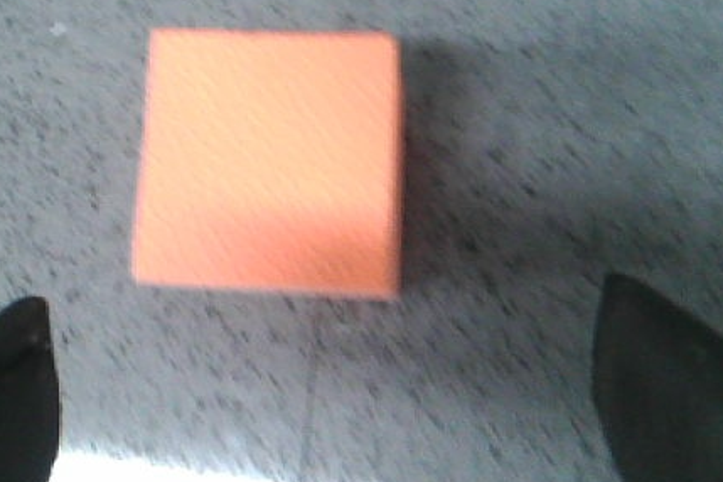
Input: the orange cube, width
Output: 62mm
